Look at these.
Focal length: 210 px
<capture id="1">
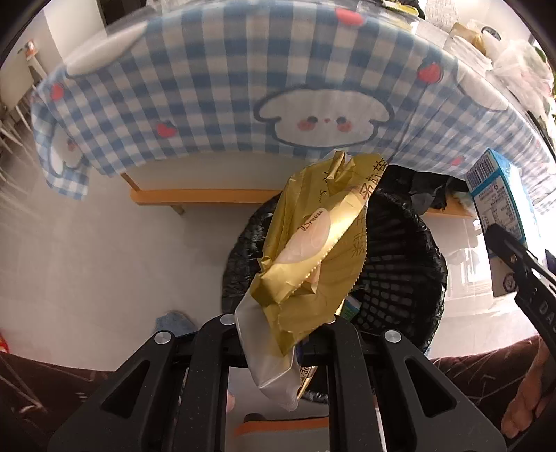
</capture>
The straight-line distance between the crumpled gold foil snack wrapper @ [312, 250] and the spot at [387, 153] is 21 cm.
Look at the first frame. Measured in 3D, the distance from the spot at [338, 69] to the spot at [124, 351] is 71 cm.
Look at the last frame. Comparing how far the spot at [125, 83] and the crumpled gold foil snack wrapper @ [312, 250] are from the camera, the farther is the spot at [125, 83].
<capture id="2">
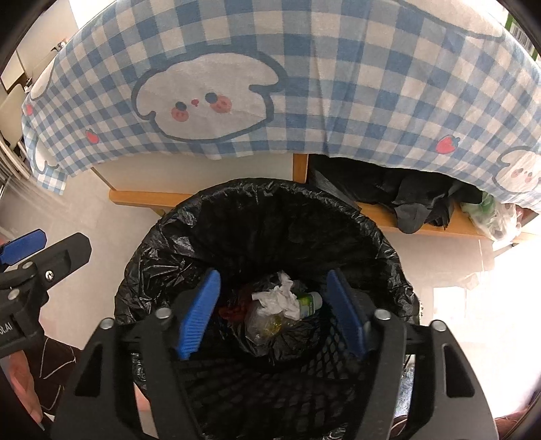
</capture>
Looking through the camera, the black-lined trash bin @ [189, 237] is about 22 cm away.
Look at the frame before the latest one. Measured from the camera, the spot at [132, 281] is 46 cm away.
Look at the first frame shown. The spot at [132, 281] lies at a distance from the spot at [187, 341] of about 53 cm.
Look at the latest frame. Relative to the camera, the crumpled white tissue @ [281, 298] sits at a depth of 32 cm.
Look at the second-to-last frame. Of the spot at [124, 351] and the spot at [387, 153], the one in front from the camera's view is the spot at [387, 153].
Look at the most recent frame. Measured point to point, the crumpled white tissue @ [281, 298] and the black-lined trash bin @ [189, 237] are 18 cm apart.
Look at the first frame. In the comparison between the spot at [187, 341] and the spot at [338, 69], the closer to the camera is the spot at [187, 341].
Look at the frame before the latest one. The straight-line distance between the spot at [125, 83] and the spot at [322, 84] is 17 cm.
